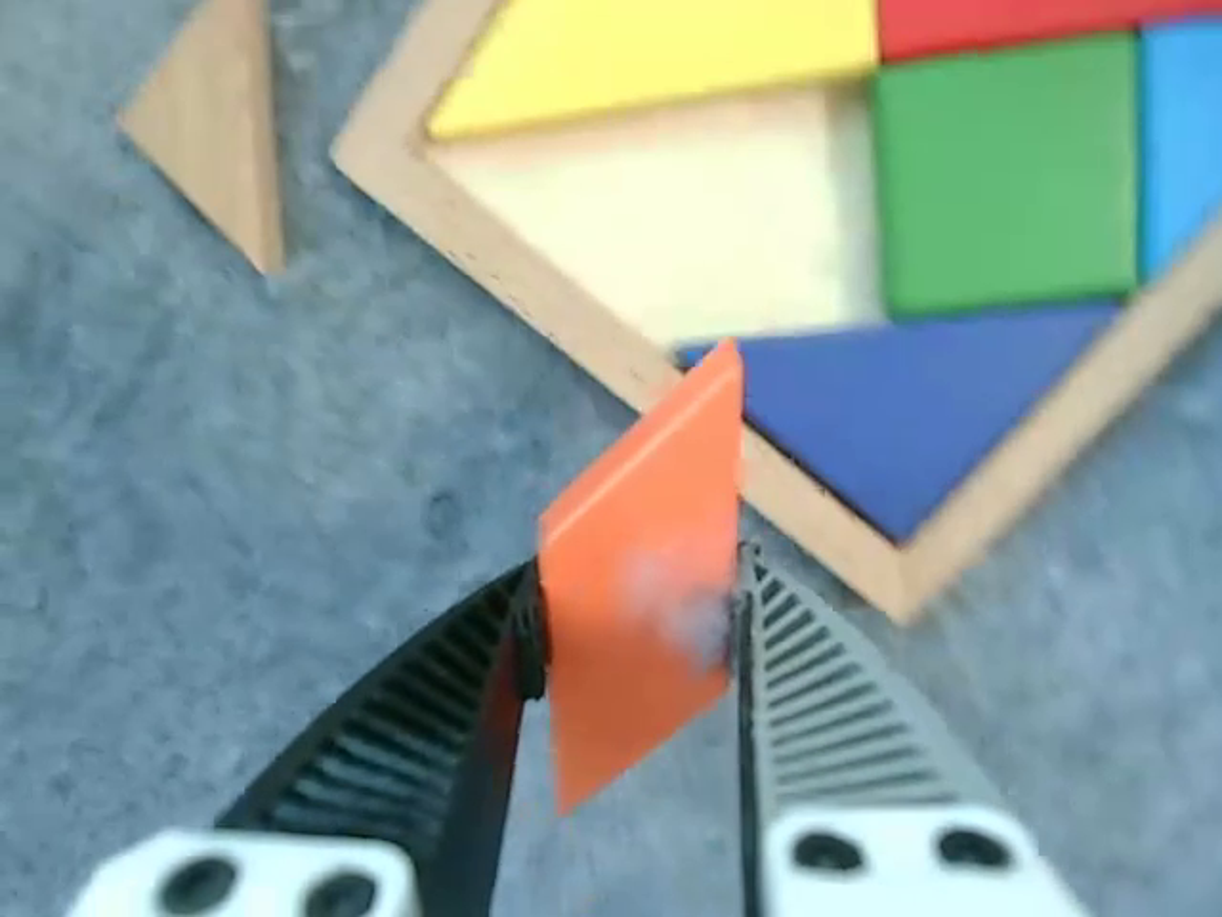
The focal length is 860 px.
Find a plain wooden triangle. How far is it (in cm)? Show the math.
Pixel: (209, 127)
Edges: (134, 144), (275, 135)
Span in the image = sqrt((275 - 134)^2 + (144 - 135)^2) = 141 px
Physical span ≈ 2.5 cm
Distance = focal length * physical span / span in the image = 860 * 2.5 / 141 = 15.2 cm
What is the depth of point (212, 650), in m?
0.175
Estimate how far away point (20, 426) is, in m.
0.171
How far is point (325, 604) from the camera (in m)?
0.169
